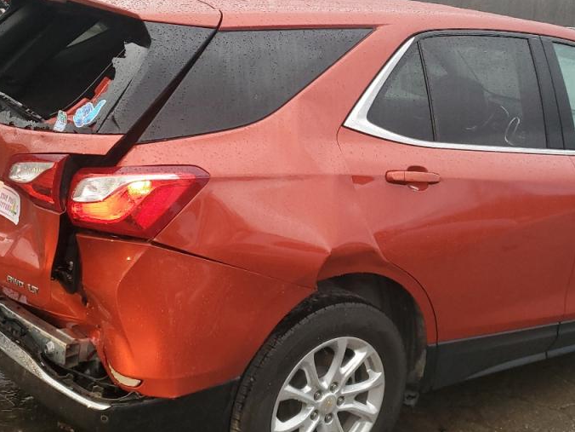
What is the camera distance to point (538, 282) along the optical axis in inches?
141

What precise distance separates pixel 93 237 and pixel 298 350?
771 millimetres

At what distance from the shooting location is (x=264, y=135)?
2741 millimetres

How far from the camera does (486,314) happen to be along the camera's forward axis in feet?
11.3

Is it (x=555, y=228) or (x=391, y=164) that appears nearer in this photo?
(x=391, y=164)

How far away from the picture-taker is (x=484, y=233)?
10.7ft

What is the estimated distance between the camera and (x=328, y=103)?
2.92 metres

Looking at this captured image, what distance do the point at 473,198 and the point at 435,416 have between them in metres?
1.18

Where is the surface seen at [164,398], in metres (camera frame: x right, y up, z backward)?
(-0.38, -0.57, -2.65)

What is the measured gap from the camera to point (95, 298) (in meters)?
2.63

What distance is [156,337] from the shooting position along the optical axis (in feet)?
8.50

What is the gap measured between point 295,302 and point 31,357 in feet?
2.92

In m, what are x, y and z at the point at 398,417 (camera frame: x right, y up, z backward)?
(0.47, -0.86, -3.52)

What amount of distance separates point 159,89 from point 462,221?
1271 millimetres

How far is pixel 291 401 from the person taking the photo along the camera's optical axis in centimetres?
299

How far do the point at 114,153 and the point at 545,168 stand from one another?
186cm

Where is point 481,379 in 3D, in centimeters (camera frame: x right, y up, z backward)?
(101, -85, -429)

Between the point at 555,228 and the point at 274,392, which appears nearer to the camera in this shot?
the point at 274,392

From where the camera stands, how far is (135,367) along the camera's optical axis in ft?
8.62

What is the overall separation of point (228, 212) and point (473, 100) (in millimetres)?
1285

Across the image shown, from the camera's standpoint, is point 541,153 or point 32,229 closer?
point 32,229
